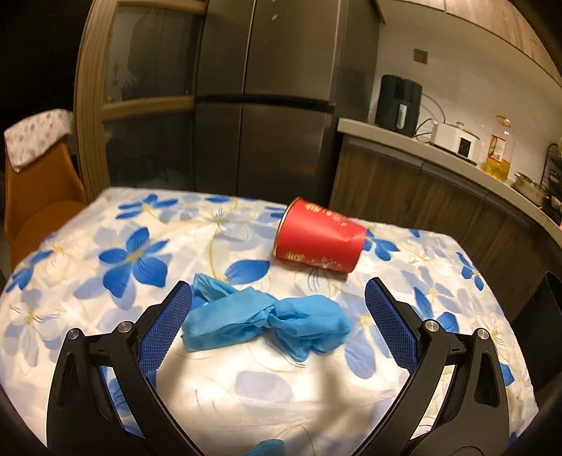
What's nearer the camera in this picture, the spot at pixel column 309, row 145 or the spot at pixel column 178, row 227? the spot at pixel column 178, row 227
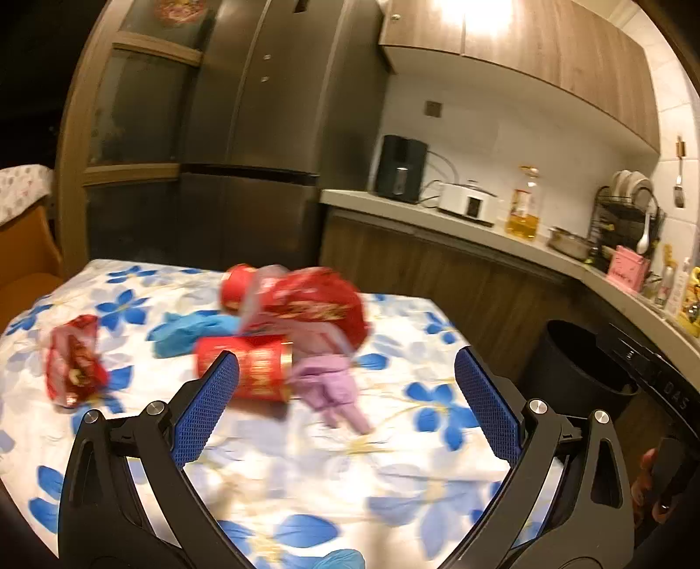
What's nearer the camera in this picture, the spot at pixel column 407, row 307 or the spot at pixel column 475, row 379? the spot at pixel column 475, row 379
